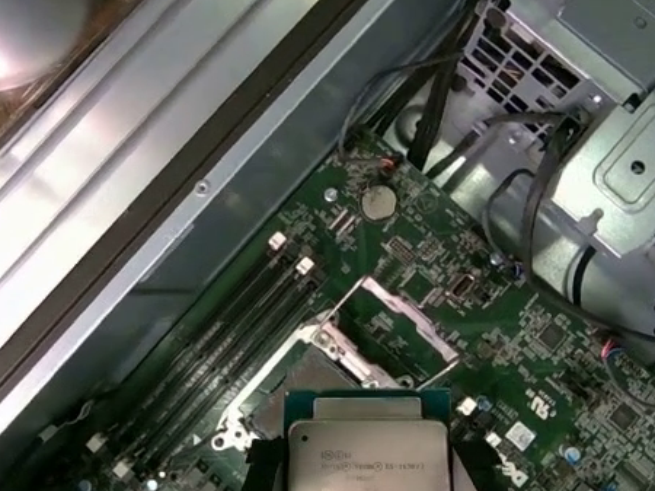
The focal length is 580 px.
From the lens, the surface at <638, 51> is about 10in away.
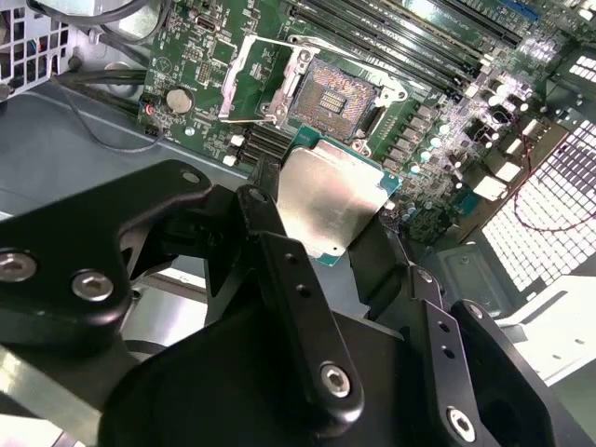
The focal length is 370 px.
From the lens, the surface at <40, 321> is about 2in away.
